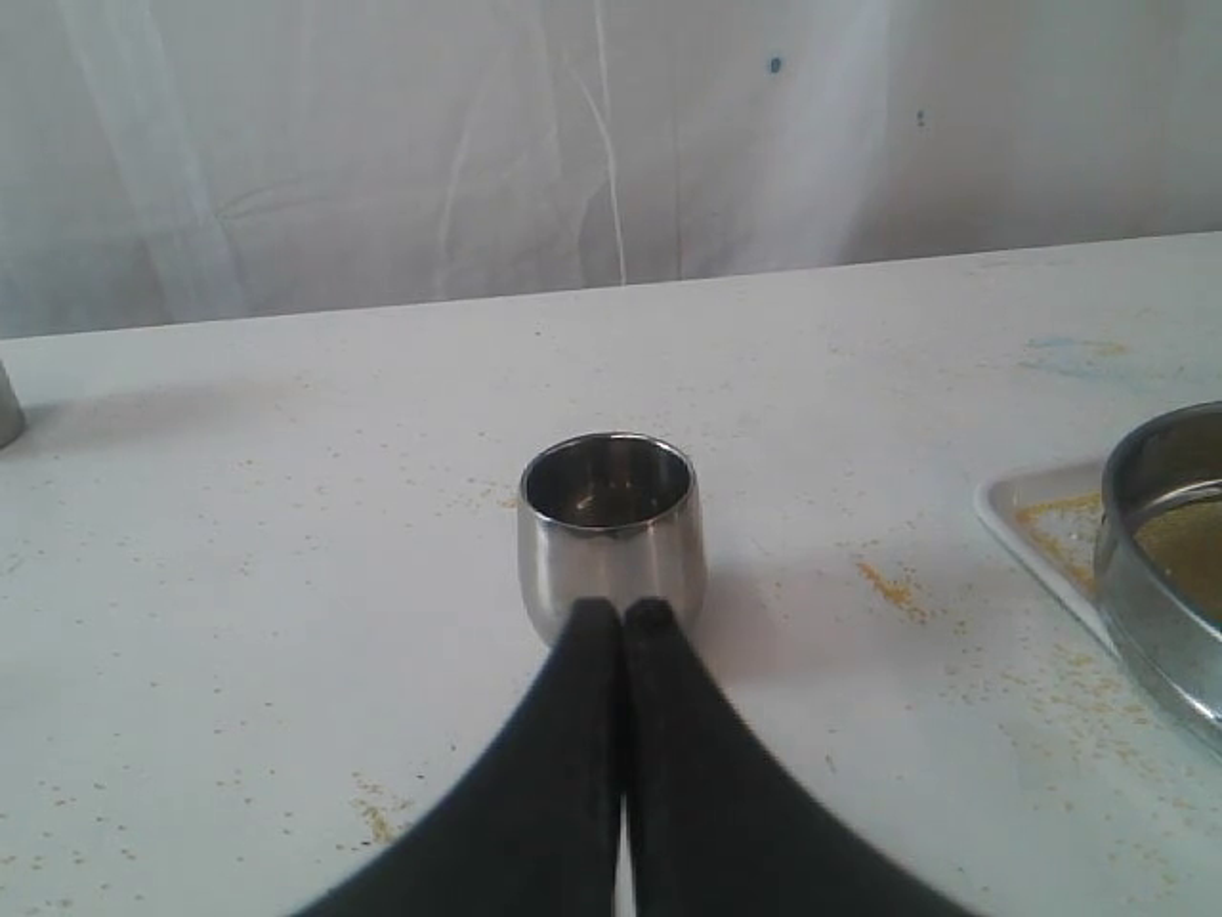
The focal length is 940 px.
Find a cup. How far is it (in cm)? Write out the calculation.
Pixel: (608, 501)
Endpoints: (518, 545), (700, 524)
Apparent size = √((700 − 518)² + (545 − 524)²) = 183 px
Real size ≈ 6.8 cm
Depth = focal length × real size ÷ apparent size = 940 × 6.8 ÷ 183 = 34.9 cm
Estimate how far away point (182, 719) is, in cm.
35.8
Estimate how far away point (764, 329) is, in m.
0.638
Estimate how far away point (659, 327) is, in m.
0.653
